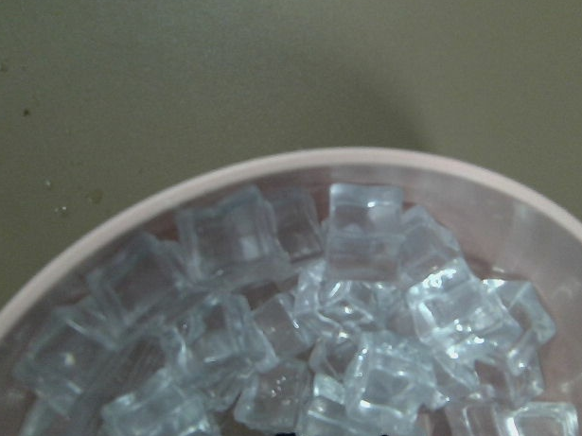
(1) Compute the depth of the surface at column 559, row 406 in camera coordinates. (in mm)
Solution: Looks like 152 mm.
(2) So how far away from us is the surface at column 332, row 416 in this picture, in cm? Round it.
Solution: About 15 cm.
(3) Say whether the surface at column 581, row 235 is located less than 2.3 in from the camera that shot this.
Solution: no
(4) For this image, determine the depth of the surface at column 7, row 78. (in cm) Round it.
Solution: About 17 cm from the camera.
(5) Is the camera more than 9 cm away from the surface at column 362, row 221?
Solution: yes
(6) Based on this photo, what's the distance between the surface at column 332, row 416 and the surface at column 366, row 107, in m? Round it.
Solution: My estimate is 0.13 m.
